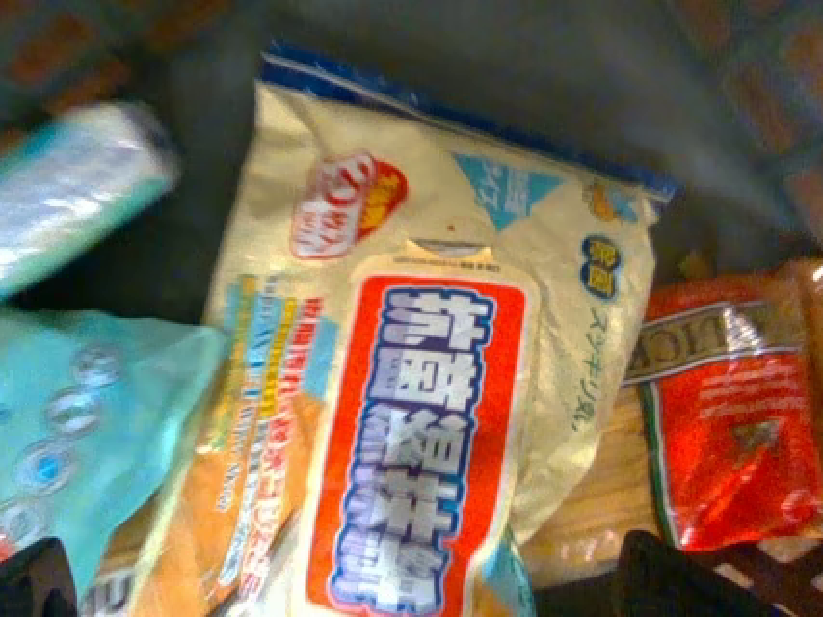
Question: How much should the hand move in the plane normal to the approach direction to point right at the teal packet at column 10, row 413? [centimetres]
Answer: left by 9.7; down by 2.3

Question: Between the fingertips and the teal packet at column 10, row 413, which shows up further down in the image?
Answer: the fingertips

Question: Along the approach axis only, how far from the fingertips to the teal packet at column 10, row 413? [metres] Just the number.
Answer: 0.081

